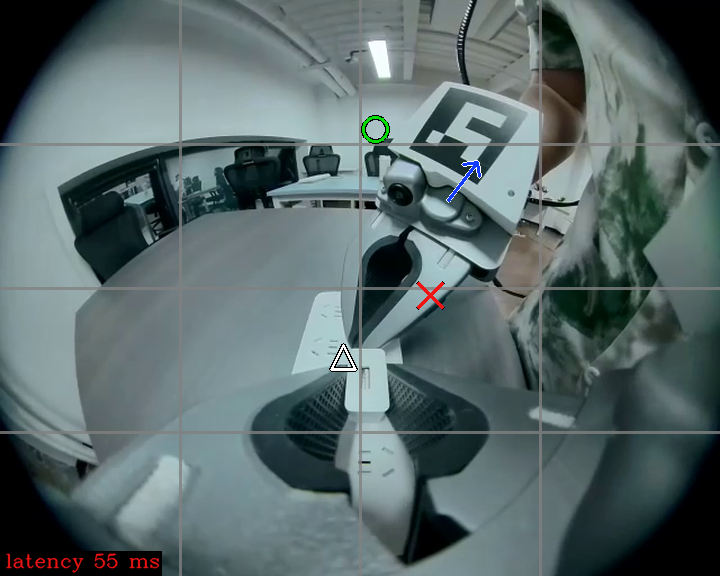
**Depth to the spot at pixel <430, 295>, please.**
about 11.9 cm

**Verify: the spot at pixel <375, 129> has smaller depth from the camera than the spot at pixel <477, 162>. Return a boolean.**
false

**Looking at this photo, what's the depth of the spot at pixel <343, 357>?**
about 13.3 cm

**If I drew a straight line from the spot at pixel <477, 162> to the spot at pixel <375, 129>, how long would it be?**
about 378.9 cm

